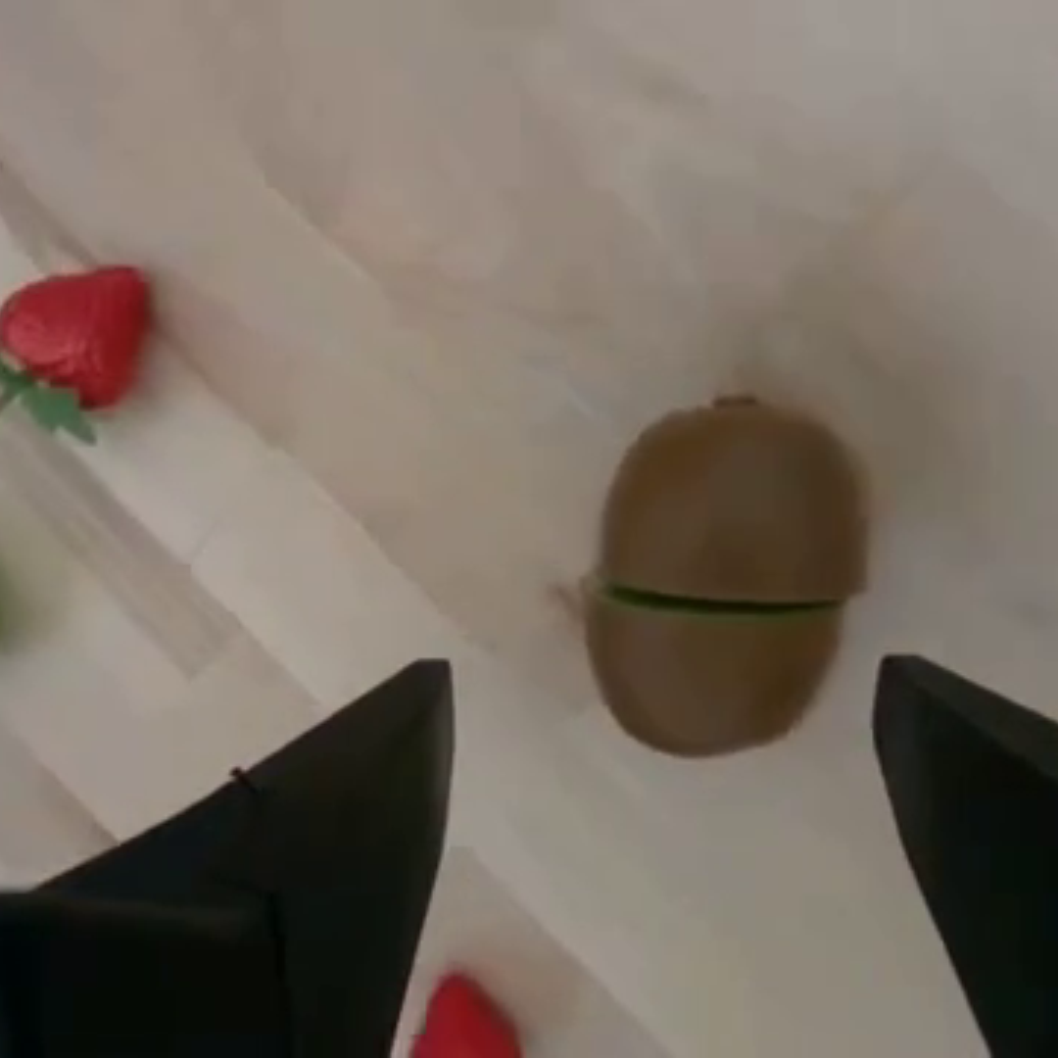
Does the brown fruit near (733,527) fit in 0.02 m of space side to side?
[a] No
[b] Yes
[a]
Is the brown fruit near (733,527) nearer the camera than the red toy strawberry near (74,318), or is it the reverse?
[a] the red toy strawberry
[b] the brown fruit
[b]
